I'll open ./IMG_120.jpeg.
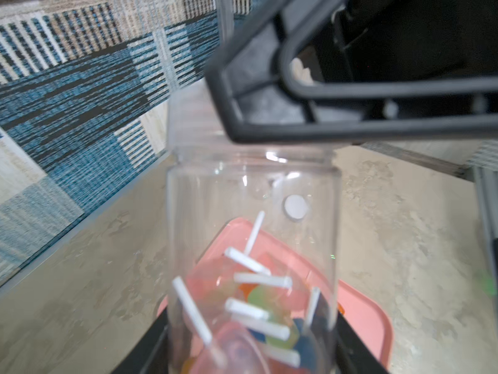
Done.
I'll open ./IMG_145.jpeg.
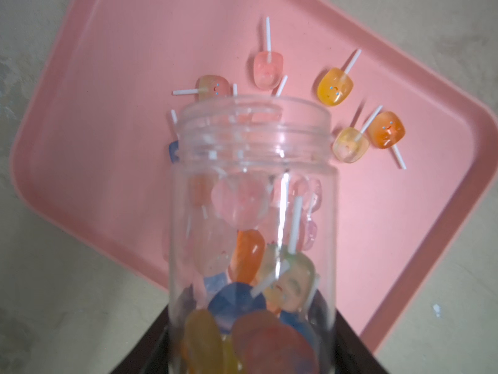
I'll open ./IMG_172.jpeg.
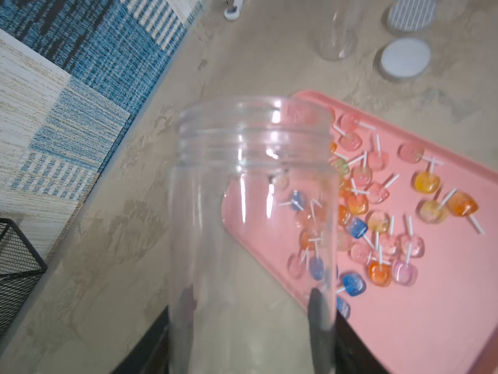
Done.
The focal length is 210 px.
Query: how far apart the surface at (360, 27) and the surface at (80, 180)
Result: 21.6 inches.
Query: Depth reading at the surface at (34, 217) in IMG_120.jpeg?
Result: 15.9 inches.
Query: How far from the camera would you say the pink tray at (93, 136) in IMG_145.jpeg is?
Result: 6.3 inches.
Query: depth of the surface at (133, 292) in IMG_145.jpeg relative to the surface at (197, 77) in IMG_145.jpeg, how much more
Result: 1.1 inches.
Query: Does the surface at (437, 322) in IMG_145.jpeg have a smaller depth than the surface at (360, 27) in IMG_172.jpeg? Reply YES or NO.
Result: YES.
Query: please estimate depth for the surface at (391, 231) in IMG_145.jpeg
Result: 6.2 inches.
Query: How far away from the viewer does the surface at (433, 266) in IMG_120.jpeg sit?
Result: 14.2 inches.
